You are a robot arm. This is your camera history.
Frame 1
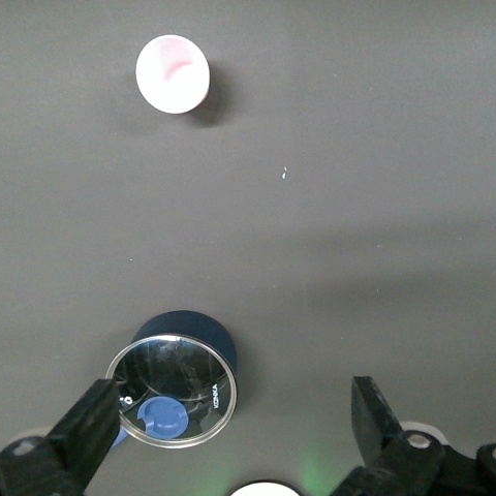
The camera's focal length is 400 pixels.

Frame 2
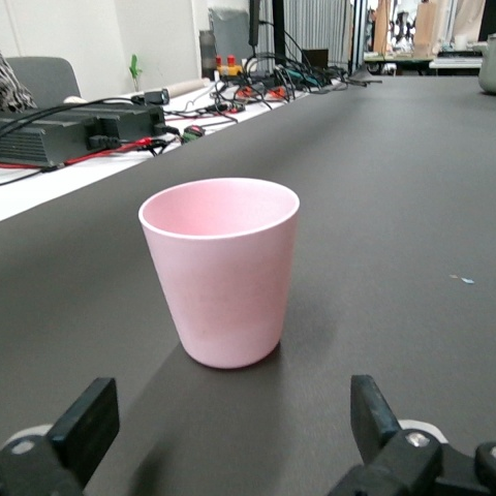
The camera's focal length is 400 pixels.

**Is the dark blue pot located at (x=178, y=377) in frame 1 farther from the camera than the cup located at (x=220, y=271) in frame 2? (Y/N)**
Y

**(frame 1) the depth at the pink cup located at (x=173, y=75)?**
~0.468 metres

